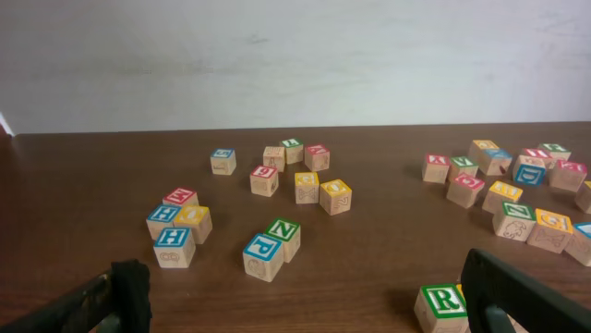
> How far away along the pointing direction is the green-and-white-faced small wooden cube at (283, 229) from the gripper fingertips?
0.184 metres
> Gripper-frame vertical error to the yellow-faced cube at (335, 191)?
down 0.122 metres
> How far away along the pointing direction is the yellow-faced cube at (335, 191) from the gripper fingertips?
0.256 metres
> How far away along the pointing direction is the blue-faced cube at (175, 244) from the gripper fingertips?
0.163 metres
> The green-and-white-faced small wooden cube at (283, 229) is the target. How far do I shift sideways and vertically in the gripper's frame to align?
left 0.012 metres / down 0.126 metres
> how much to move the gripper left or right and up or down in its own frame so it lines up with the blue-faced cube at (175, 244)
left 0.119 metres / down 0.129 metres
